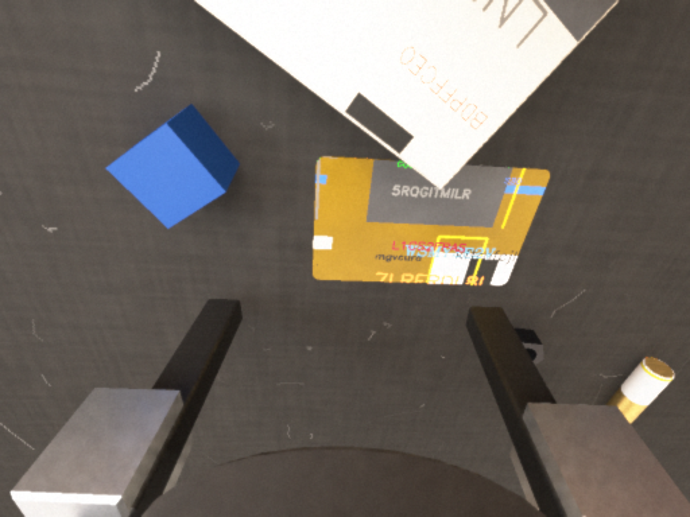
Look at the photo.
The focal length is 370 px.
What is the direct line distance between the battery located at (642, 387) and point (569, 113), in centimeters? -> 16.0 centimeters or so.
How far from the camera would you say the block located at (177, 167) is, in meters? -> 0.106 meters or so.
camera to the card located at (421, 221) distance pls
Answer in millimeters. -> The camera is 146 millimeters from the card located at (421, 221).
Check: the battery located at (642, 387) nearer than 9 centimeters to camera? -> No.
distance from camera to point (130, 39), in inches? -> Approximately 4.2 inches.
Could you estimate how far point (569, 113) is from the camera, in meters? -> It's 0.125 meters away.
